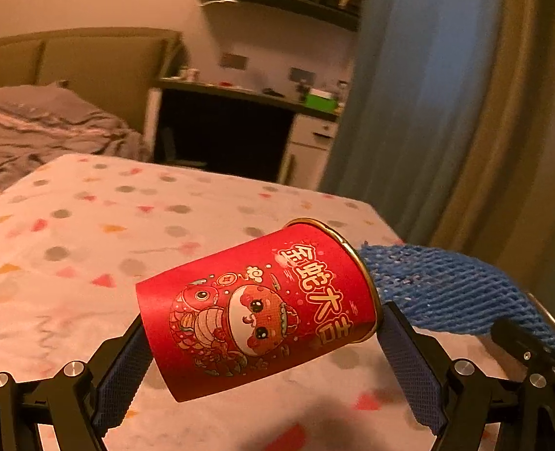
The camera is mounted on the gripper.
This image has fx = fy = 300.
The red paper cup seen at (x=259, y=314) or the desk seen at (x=244, y=125): which one is nearer the camera?
Answer: the red paper cup
The spot at (x=453, y=210) or the spot at (x=220, y=119): which one is nearer the camera?
Answer: the spot at (x=453, y=210)
The spot at (x=156, y=214) or the spot at (x=329, y=18): which one is nearer the camera?
Answer: the spot at (x=156, y=214)
The spot at (x=150, y=387) or the spot at (x=131, y=21): which one is nearer the camera?
Answer: the spot at (x=150, y=387)
Using depth, how far is the spot at (x=329, y=18) from the spot at (x=453, y=210)?
Answer: about 155.5 centimeters
If you measured straight from the desk seen at (x=244, y=125) to the red paper cup seen at (x=259, y=314) with a ruler, what would you get?
Answer: about 152.0 centimeters
I'm wondering how far the spot at (x=150, y=387) is from the spot at (x=156, y=214).
Answer: about 29.1 centimeters
If I'm looking through this camera, how far away is the spot at (x=292, y=448)?
Answer: about 17.4 centimeters
